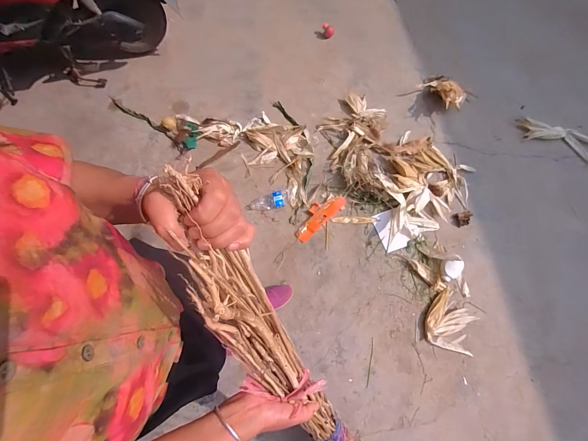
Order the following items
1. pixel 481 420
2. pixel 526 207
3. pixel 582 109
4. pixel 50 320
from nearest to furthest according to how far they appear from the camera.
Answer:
pixel 50 320 → pixel 481 420 → pixel 526 207 → pixel 582 109

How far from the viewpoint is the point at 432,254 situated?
4.521 feet

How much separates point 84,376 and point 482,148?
1.895 metres

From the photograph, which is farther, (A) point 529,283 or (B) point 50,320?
(A) point 529,283

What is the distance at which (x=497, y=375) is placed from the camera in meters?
1.234

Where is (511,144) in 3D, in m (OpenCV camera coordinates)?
(1.186, -0.416, 1.657)

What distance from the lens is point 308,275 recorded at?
1391mm

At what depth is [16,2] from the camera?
4.827 feet

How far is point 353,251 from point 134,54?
5.880 feet

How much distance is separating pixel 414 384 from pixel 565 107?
1747 mm

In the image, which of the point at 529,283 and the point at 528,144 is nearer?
the point at 529,283

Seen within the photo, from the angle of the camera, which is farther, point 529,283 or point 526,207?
point 526,207

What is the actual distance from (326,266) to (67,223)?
3.940 feet

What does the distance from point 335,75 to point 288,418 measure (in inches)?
71.33

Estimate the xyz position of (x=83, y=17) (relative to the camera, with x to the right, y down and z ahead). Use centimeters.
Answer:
(-108.9, -105.2, 157.7)

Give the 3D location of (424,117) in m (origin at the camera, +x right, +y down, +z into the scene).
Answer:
(0.724, -0.571, 1.687)

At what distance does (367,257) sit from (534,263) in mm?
825

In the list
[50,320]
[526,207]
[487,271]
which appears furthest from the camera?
[526,207]

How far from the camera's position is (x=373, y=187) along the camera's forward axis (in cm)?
143.8

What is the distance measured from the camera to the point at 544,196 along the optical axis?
1580mm

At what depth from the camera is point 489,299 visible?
1.358 meters

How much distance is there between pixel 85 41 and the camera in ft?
5.547

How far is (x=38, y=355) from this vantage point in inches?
7.94
